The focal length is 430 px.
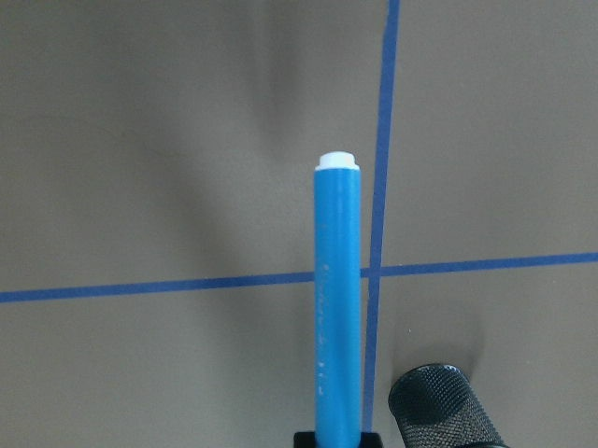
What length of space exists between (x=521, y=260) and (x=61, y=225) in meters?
0.383

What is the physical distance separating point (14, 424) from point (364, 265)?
1.201ft

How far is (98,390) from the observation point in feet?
1.312

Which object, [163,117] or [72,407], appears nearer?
[163,117]

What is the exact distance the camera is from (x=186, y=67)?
29.0cm

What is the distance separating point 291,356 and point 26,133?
10.97 inches

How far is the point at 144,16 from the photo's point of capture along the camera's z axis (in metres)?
0.276

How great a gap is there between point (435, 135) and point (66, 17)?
0.868 ft

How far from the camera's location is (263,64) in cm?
29.4

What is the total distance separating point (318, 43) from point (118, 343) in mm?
299

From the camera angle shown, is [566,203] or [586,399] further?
[586,399]

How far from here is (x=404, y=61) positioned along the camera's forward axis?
0.300m

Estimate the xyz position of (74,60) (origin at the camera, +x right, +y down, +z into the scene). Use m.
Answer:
(-0.149, -0.107, 0.284)

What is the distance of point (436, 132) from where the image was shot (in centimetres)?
32.4

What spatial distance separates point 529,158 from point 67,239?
1.211 ft

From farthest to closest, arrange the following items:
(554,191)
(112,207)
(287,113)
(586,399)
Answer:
(586,399) > (554,191) > (112,207) > (287,113)

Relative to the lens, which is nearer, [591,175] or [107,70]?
[107,70]

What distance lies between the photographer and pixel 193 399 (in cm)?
41.1

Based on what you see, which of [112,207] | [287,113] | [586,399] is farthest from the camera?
[586,399]

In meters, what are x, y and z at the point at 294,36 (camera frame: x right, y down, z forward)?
(-0.003, -0.124, 0.288)

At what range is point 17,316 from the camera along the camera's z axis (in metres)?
0.363

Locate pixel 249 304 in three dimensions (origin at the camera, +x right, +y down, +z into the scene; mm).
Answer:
(-43, 71, 371)

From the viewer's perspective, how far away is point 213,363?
39.5cm
